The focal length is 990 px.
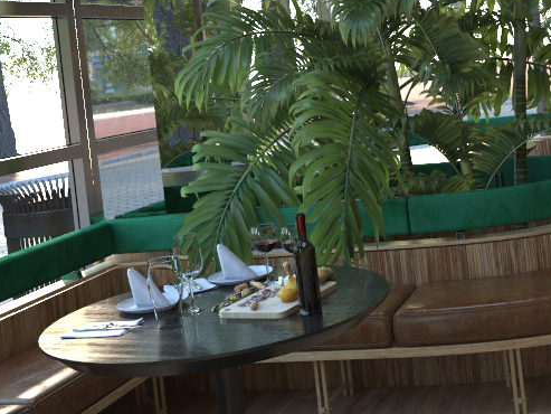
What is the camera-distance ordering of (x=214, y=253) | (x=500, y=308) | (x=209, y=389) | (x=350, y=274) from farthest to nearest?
(x=209, y=389), (x=214, y=253), (x=500, y=308), (x=350, y=274)

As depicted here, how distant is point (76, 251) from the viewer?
4754 millimetres

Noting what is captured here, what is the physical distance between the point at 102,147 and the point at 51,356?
2202 millimetres

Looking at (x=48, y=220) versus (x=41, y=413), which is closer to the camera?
(x=41, y=413)

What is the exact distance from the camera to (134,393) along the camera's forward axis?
514 cm

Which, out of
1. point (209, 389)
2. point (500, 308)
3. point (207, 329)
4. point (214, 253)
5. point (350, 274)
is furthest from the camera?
point (209, 389)

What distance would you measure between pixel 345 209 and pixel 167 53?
143cm

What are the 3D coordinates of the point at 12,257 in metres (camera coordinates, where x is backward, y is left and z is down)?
(-4.34, 1.07, 0.19)

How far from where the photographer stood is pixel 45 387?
3.76m

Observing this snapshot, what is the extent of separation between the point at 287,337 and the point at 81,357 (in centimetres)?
59

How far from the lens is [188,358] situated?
2793 millimetres

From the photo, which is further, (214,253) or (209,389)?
(209,389)

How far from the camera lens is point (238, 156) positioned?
4776 millimetres

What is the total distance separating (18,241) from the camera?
4.71 meters

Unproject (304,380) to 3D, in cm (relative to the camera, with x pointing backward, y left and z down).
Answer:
(-479, -15, 79)

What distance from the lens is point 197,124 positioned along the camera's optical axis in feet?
17.7

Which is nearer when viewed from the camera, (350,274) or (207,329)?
(207,329)

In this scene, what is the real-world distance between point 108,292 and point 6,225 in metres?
0.63

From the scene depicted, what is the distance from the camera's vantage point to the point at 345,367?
4706mm

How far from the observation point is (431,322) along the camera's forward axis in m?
4.00

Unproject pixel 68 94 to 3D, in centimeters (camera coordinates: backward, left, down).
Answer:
(-505, 102, -56)

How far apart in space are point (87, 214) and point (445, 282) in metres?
1.84

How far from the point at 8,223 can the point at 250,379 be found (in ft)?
4.33
